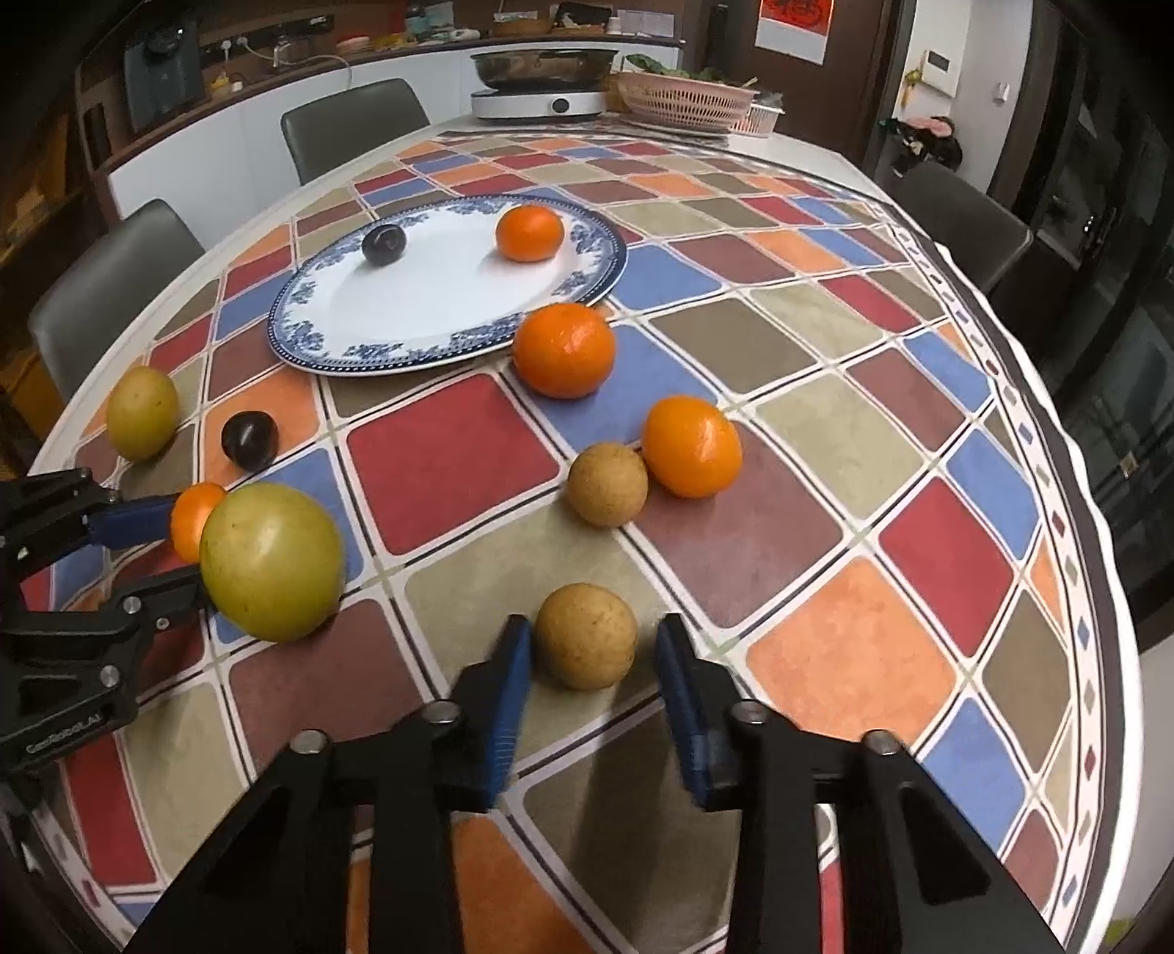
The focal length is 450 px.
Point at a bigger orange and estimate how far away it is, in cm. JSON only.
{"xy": [690, 442], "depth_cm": 13.7}
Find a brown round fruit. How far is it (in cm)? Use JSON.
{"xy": [585, 630], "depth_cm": 10.6}
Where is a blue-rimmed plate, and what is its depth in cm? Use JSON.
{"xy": [450, 299], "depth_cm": 21.4}
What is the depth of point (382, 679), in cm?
11.7
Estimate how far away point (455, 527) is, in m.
0.146
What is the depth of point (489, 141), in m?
0.465
